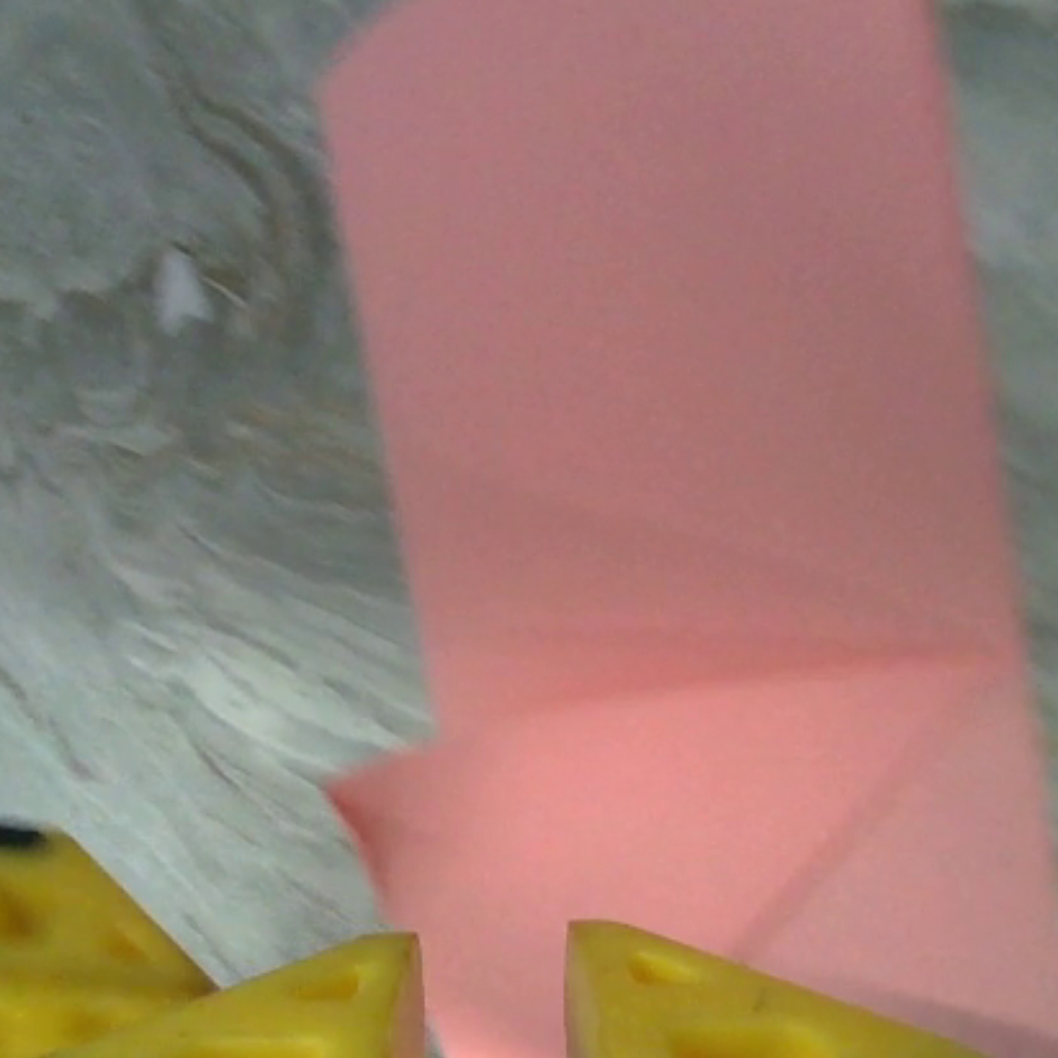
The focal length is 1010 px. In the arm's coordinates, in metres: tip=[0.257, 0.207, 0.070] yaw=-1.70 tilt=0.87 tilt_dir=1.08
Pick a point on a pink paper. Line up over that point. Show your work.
Pink paper: at (649, 209)
Spot straight below the gripper: (812, 814)
Gap right in the image ~ -0.024 m
Gap up in the image ~ 0.078 m
Image right, in the arm's axes = (cos(yaw), sin(yaw)) = (cos(-1.70), sin(-1.70)) = (-0.129, -0.992)
Image up, in the arm's axes = (-sin(yaw), cos(yaw)) = (0.992, -0.129)
Move = gap right * image right + gap up * image up = -0.024 * (-0.129, -0.992) + 0.078 * (0.992, -0.129) = (0.080, 0.014) m
New position = tip + move = (0.257, 0.207) + (0.080, 0.014) = (0.337, 0.221) m
Distance to move = sqrt(0.080**2 + 0.014**2) = 0.081 m
Lined up already (within 0.02 m)? 0.081 >= 0.02, so no
